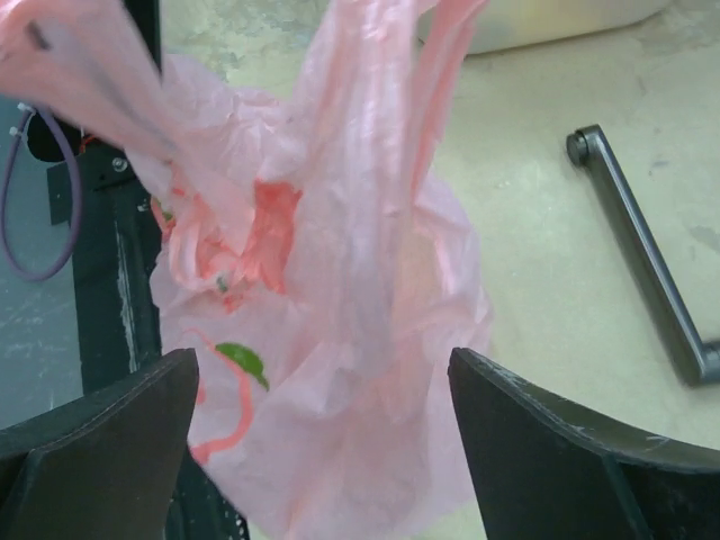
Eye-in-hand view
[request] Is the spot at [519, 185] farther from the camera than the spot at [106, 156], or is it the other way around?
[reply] The spot at [106, 156]
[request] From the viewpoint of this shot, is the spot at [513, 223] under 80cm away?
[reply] Yes
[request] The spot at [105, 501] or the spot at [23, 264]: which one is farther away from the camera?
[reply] The spot at [23, 264]
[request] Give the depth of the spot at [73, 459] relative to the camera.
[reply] 7.3cm
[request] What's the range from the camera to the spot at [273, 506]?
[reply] 23.6cm
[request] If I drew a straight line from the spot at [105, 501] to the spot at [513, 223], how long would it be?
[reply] 34.4cm
